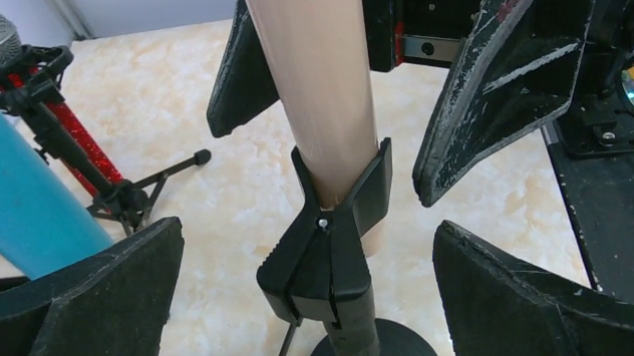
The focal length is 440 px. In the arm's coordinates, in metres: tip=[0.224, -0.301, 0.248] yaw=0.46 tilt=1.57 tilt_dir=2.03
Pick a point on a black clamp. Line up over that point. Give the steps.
Black clamp: pixel (315, 281)
Spot straight below the gripper: (307, 241)
Gap right in the picture ≈ 0.003 m
Gap up in the picture ≈ -0.015 m
Picture right, in the arm's axes = (cos(yaw), sin(yaw)) = (cos(0.46), sin(0.46)) = (0.896, 0.444)
Picture up, in the arm's axes = (-sin(yaw), cos(yaw)) = (-0.444, 0.896)
Move = gap right × picture right + gap up × picture up = 0.003 × (0.896, 0.444) + (-0.015) × (-0.444, 0.896) = (0.009, -0.012) m
Target = tip + move = (0.224, -0.301) + (0.009, -0.012) = (0.233, -0.313) m
Distance to move = √(0.009² + (-0.012)²) = 0.015 m
Lined up to begin with (within 0.02 m)? 0.015 < 0.02, so yes
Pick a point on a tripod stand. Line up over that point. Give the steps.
Tripod stand: pixel (125, 208)
Spot straight below the gripper: (307, 241)
Gap right in the picture ≈ -0.220 m
Gap up in the picture ≈ 0.166 m
Picture right, in the arm's axes = (cos(yaw), sin(yaw)) = (cos(0.46), sin(0.46)) = (0.896, 0.444)
Picture up, in the arm's axes = (-sin(yaw), cos(yaw)) = (-0.444, 0.896)
Move = gap right × picture right + gap up × picture up = -0.220 × (0.896, 0.444) + 0.166 × (-0.444, 0.896) = (-0.271, 0.051) m
Target = tip + move = (0.224, -0.301) + (-0.271, 0.051) = (-0.047, -0.250) m
Distance to move = √((-0.271)² + 0.051²) = 0.276 m
Lined up to begin with (within 0.02 m)? 0.276 ≥ 0.02, so no
